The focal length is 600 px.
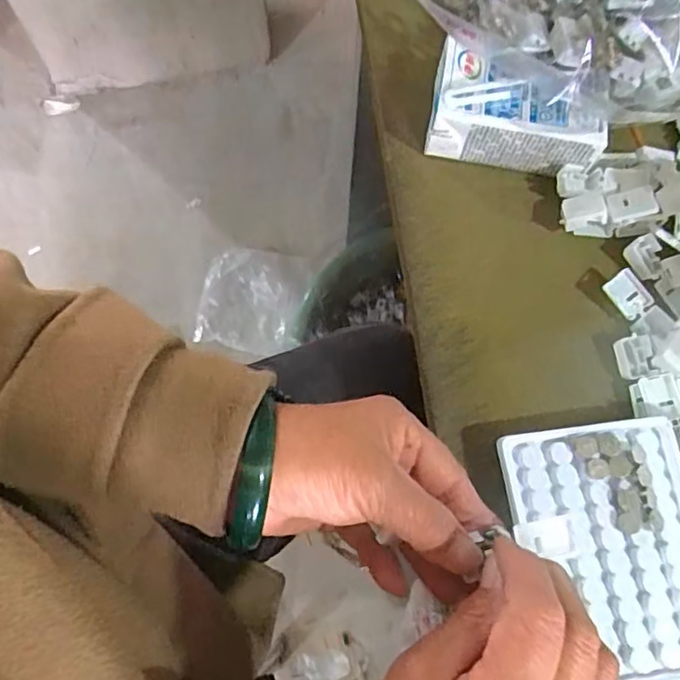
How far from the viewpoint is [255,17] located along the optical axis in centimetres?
110.8

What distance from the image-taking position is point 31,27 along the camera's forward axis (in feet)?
3.438

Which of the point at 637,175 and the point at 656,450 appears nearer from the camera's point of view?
the point at 656,450

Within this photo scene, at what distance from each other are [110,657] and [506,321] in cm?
27.2

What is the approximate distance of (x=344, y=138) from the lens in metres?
1.175

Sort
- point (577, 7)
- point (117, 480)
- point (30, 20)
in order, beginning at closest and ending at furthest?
1. point (117, 480)
2. point (577, 7)
3. point (30, 20)

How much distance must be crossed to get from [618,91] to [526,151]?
0.060 metres

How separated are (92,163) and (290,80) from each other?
1.406 feet

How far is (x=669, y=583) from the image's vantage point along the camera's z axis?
30.7cm

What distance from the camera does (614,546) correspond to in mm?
310

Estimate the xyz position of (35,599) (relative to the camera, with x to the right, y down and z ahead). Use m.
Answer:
(-0.092, 0.078, 0.180)

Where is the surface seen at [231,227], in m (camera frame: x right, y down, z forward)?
(-0.214, -0.221, 1.173)

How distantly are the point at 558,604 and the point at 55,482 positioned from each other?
207 mm

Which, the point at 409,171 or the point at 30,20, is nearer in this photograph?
the point at 409,171

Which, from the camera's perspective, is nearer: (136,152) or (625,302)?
(625,302)

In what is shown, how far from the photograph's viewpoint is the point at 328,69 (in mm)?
1193

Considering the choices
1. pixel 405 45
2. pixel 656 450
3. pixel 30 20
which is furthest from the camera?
pixel 30 20

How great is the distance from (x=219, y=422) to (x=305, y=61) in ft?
3.765

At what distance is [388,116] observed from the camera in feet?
1.316

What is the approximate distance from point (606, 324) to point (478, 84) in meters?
0.168

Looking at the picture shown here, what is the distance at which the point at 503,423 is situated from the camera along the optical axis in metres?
0.348

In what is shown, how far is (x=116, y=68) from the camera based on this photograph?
115.8 centimetres

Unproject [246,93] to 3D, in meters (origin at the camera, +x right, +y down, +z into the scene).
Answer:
(-0.191, -0.503, 1.215)
